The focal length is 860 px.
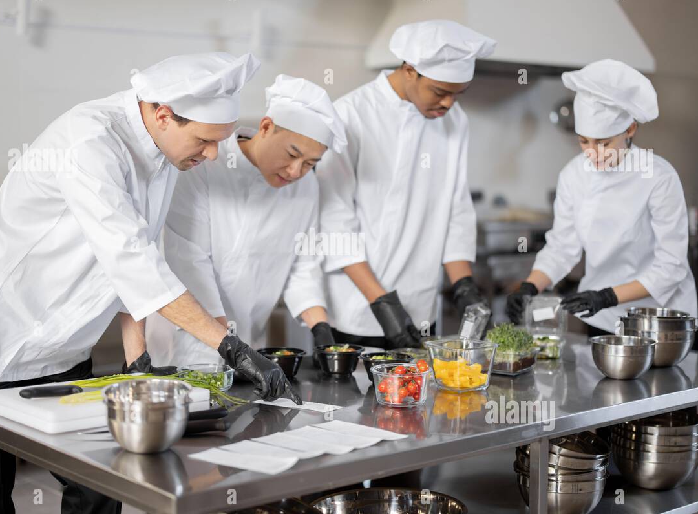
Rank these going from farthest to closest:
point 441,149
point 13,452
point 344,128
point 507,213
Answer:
point 507,213 → point 441,149 → point 344,128 → point 13,452

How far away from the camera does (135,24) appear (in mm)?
4816

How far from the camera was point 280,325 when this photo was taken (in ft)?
16.2

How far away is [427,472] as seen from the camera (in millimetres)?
2563

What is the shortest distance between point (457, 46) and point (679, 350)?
3.77ft

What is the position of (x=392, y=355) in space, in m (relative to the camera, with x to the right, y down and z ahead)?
(0.12, 0.27, 2.32)

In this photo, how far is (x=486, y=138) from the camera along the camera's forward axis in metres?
6.31

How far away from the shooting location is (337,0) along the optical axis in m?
5.66

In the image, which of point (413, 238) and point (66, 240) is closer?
point (66, 240)

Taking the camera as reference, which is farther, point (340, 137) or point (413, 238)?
point (413, 238)

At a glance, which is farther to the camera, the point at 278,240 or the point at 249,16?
the point at 249,16

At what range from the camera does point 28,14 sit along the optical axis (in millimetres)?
4402

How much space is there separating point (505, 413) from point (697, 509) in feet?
2.56

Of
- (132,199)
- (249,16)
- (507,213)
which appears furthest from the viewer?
(507,213)

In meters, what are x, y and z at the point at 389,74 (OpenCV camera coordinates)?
(0.14, -0.64, 3.03)

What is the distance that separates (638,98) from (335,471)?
1.86 m

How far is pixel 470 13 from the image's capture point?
5.14m

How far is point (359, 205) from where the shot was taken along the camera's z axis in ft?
9.83

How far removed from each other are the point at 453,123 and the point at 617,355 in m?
1.12

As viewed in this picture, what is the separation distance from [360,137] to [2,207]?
4.20ft

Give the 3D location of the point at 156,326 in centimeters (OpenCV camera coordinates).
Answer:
(-57, 21, 254)

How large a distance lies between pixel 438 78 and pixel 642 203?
875 mm

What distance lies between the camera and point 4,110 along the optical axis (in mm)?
4392
